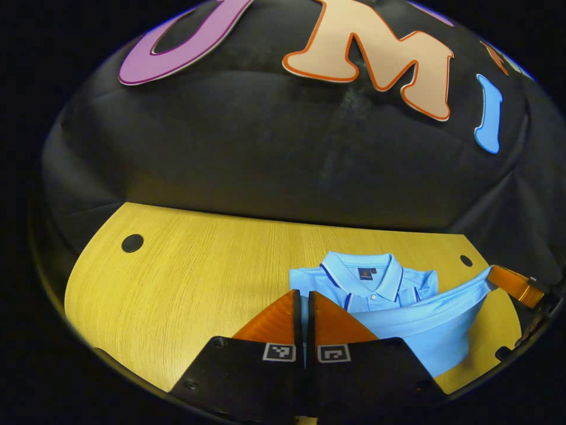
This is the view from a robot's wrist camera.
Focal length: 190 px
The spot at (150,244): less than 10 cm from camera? Nope.
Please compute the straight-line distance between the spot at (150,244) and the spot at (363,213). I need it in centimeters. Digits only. 44.0
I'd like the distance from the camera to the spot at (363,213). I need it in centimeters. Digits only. 37.9
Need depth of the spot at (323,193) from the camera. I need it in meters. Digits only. 0.343
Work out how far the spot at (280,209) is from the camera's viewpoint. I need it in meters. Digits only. 0.368
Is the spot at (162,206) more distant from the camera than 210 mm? Yep.
